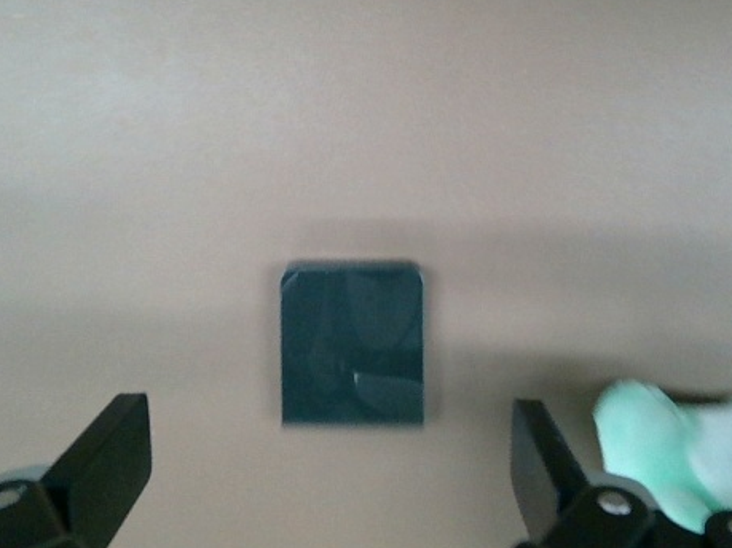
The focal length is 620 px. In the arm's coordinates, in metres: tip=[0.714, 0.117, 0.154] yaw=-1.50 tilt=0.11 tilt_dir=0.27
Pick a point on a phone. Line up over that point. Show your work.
Phone: at (353, 343)
Where the gripper would land: (360, 299)
Error right in the picture ~ -0.005 m
Error up in the picture ~ -0.023 m
Picture right, in the arm's axes = (cos(yaw), sin(yaw)) = (cos(-1.50), sin(-1.50)) = (0.071, -0.997)
Picture up, in the arm's axes = (-sin(yaw), cos(yaw)) = (0.997, 0.071)
Move = error right * picture right + error up * picture up = -0.005 * (0.071, -0.997) + (-0.023) * (0.997, 0.071) = (-0.023, 0.003) m
New position = tip + move = (0.714, 0.117) + (-0.023, 0.003) = (0.691, 0.120) m
Distance to move = sqrt((-0.023)**2 + 0.003**2) = 0.023 m
Lined up to begin with (within 0.02 m)? 0.023 >= 0.02, so no
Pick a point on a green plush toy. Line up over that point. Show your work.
Green plush toy: at (724, 451)
Where the gripper would land: (360, 299)
Error right in the picture ~ 0.149 m
Error up in the picture ~ -0.049 m
Picture right, in the arm's axes = (cos(yaw), sin(yaw)) = (cos(-1.50), sin(-1.50)) = (0.071, -0.997)
Picture up, in the arm's axes = (-sin(yaw), cos(yaw)) = (0.997, 0.071)
Move = error right * picture right + error up * picture up = 0.149 * (0.071, -0.997) + (-0.049) * (0.997, 0.071) = (-0.038, -0.152) m
New position = tip + move = (0.714, 0.117) + (-0.038, -0.152) = (0.676, -0.035) m
Distance to move = sqrt((-0.038)**2 + (-0.152)**2) = 0.157 m
Lined up to begin with (within 0.02 m)? 0.157 >= 0.02, so no
